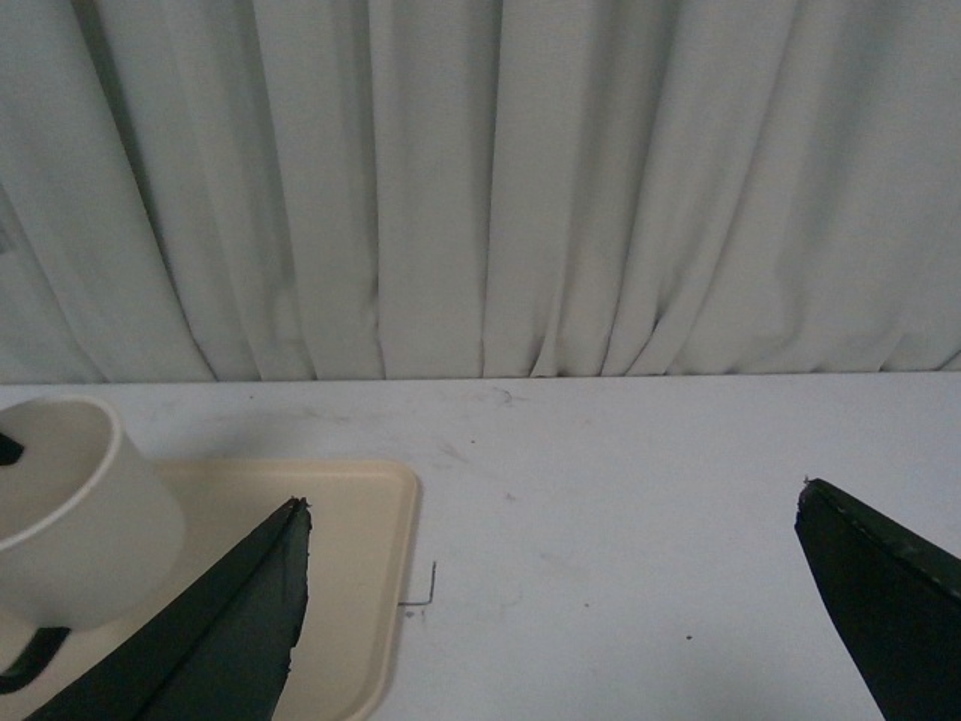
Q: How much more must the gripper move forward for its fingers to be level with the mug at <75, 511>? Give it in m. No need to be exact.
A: The approach depth from the fingertips to the mug at <75, 511> is about 0.13 metres.
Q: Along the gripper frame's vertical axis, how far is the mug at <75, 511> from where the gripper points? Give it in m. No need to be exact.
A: In the gripper frame, the vertical correction needed to align with the mug at <75, 511> is 0.13 metres down.
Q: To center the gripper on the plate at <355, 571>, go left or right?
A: Relative to the gripper, the plate at <355, 571> is on the left.
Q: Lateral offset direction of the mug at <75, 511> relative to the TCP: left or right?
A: In the photo, the mug at <75, 511> is found to the left of the gripper.
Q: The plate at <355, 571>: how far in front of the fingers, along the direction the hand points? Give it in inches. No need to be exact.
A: In the gripper's forward direction, the gap from the tips to the plate at <355, 571> measures 8 inches.
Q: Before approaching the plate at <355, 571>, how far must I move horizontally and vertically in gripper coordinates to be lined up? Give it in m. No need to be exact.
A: In the tool frame, pointing the fingers straight at the plate at <355, 571> calls for a shift of 0.09 metres left and 0.25 metres down.
